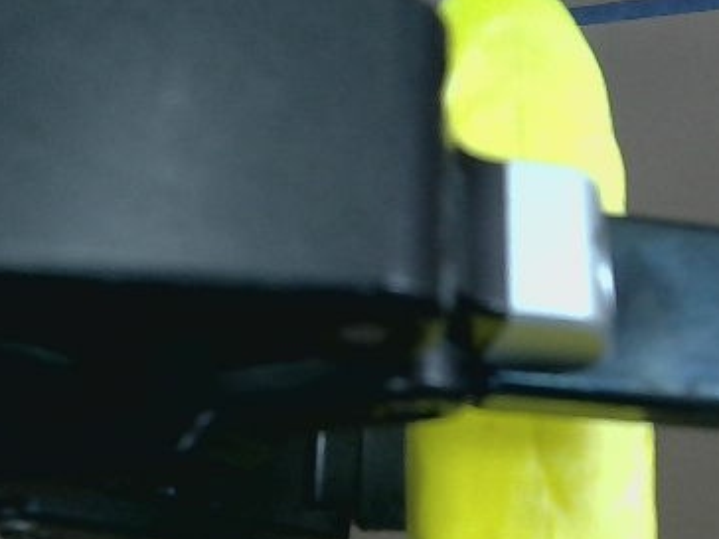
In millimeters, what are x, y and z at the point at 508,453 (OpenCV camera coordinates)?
(17, 21, 103)

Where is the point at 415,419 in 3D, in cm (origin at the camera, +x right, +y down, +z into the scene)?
(0.5, 1.4, 8.3)

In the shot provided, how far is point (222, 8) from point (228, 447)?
48 mm

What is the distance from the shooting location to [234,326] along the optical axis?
62 mm

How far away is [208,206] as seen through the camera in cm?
5.6

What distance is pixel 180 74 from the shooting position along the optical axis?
58mm

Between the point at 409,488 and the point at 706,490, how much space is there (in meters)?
0.28

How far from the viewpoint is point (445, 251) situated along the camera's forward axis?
0.06 meters

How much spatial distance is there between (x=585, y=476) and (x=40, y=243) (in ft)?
0.23

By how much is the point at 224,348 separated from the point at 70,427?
0.03 metres

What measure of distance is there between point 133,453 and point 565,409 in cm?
4.4

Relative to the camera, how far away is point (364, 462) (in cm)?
15.1

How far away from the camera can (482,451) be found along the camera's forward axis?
104 millimetres

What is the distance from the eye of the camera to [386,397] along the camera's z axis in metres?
0.08

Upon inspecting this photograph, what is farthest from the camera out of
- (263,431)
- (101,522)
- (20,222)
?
(101,522)

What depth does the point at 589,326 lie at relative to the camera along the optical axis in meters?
0.07

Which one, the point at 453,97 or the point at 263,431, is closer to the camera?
the point at 263,431

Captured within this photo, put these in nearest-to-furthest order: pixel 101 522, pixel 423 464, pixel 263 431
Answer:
1. pixel 263 431
2. pixel 423 464
3. pixel 101 522

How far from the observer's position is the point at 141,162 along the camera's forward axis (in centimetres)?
5.6

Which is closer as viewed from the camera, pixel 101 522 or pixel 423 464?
pixel 423 464

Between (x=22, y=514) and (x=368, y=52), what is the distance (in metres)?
0.11

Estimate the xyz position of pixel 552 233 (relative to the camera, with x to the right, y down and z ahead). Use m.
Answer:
(0.015, -0.003, 0.072)

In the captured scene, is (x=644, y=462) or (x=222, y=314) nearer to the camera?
(x=222, y=314)
